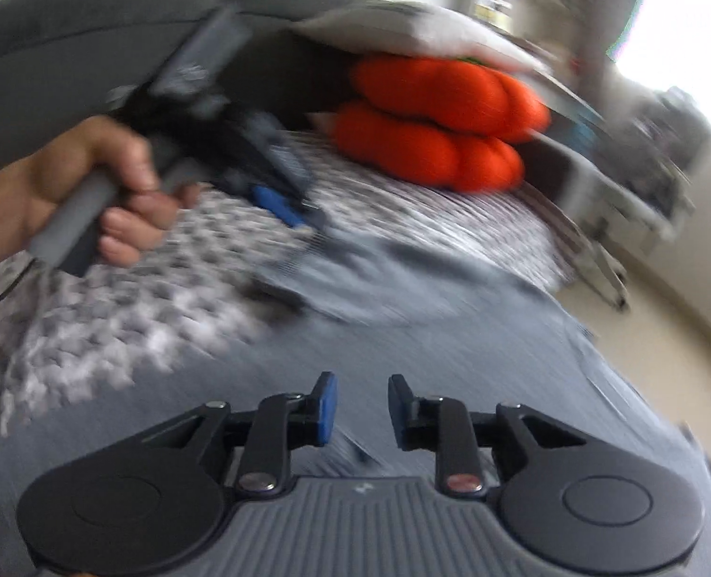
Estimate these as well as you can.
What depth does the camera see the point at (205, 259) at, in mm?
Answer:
297 mm
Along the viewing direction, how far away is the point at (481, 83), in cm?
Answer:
46.6 cm
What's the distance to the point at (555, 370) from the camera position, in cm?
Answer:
25.1 cm
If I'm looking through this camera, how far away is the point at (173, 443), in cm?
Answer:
7.1 cm
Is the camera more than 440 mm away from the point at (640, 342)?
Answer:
Yes
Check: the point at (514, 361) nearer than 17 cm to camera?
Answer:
No
